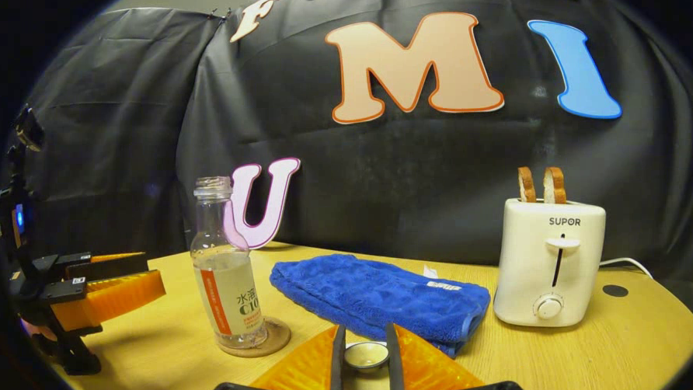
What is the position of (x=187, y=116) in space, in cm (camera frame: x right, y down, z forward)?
(-70.8, -40.9, 90.3)

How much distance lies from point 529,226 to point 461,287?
18.1 centimetres

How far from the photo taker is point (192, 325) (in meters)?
0.254

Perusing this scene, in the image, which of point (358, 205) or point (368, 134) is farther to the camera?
point (358, 205)

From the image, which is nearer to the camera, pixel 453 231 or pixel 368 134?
pixel 453 231

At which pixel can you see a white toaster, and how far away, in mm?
(551, 264), 194 mm

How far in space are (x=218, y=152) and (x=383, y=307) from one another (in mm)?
821

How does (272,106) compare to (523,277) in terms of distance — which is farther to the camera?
(272,106)

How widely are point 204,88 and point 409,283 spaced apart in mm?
1088

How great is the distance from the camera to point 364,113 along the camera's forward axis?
54.5 centimetres

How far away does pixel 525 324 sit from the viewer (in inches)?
8.08

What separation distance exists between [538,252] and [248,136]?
0.797 m

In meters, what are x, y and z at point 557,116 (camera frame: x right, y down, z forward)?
(0.412, -0.198, 0.346)

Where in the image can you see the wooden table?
(609, 369)

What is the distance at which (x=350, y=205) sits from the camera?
2.033 ft

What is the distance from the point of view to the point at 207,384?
0.461 feet

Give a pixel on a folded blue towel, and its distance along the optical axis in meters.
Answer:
(376, 291), 0.325 meters

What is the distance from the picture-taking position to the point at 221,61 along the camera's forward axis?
31.80 inches

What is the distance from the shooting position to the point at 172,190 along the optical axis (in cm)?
91.3

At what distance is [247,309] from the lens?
0.215 meters
